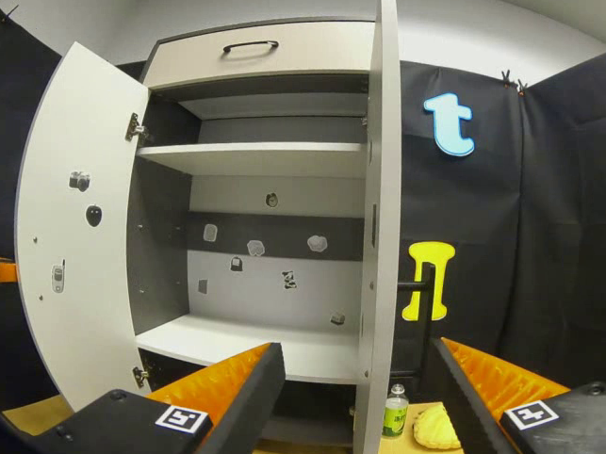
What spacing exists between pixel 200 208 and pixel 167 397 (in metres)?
0.69

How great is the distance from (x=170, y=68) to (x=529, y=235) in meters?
1.10

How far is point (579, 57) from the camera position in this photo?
3.351 feet

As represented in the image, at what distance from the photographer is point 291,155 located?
49.5 cm

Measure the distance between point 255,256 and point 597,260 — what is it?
0.91m

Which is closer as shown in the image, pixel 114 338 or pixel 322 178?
pixel 114 338

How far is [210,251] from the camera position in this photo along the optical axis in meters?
0.73

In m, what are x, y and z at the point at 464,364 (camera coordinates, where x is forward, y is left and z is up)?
(0.107, -0.068, -0.072)

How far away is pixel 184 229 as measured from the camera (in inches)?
28.02

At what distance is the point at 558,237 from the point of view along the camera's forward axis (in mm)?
660

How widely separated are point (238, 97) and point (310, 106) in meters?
0.15

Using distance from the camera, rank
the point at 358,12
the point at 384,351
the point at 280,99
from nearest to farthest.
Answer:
1. the point at 384,351
2. the point at 280,99
3. the point at 358,12

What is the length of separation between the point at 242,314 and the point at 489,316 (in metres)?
0.77

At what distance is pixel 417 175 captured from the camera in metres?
0.85

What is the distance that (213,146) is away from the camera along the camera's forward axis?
1.557 feet

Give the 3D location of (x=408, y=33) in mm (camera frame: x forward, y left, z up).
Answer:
(1132, -476, 1083)

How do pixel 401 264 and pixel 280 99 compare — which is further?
pixel 401 264

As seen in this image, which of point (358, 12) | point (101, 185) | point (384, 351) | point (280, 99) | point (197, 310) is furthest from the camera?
point (358, 12)

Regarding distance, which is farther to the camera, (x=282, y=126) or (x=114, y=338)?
(x=282, y=126)

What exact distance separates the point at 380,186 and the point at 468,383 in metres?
0.15

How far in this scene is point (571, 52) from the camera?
1.03 metres

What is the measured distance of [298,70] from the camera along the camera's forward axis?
0.43 m

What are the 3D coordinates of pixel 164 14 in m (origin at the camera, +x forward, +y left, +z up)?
(1.239, 0.923, 1.391)
